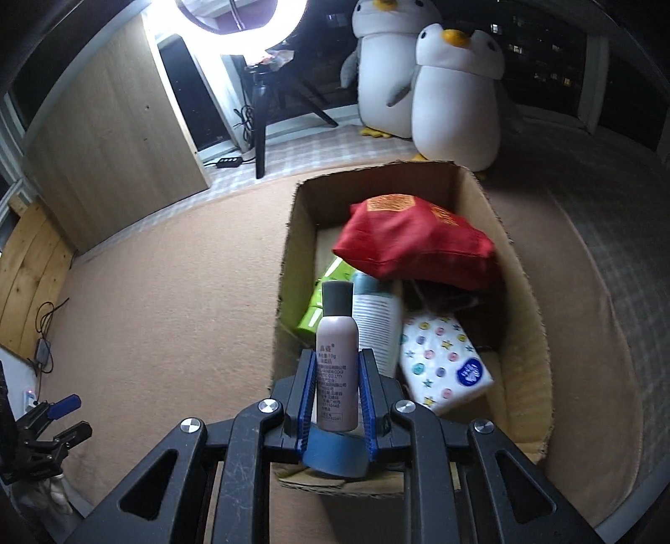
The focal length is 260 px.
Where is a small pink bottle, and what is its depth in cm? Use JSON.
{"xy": [336, 368], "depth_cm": 10.8}
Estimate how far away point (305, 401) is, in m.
0.086
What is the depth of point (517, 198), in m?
0.259
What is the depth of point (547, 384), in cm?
11.0
